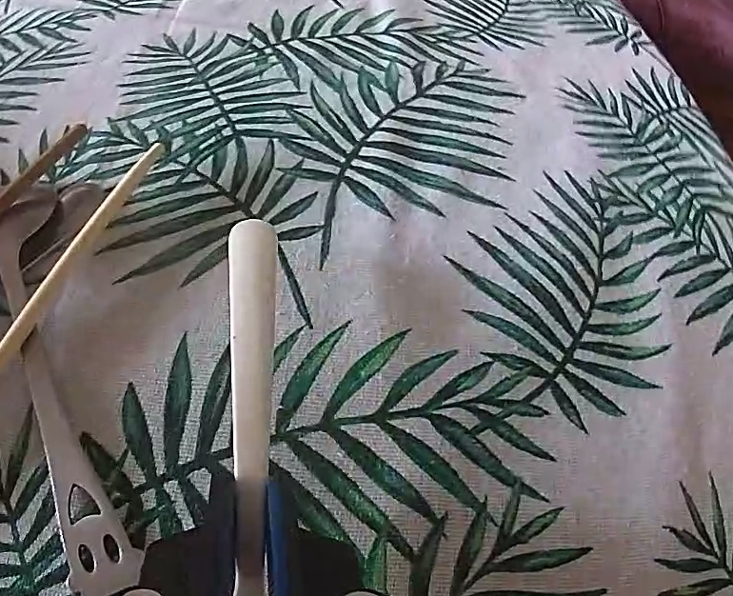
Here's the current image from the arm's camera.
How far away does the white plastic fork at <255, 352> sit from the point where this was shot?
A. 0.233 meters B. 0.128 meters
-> B
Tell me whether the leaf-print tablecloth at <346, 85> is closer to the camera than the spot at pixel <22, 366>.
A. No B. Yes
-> A
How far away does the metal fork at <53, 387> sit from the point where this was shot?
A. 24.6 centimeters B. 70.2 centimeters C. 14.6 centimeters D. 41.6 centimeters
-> C
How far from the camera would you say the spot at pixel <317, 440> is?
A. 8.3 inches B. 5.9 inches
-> B
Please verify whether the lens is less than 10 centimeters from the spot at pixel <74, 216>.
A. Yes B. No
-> B
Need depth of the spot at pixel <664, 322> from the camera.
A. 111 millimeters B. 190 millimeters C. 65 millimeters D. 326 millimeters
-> B
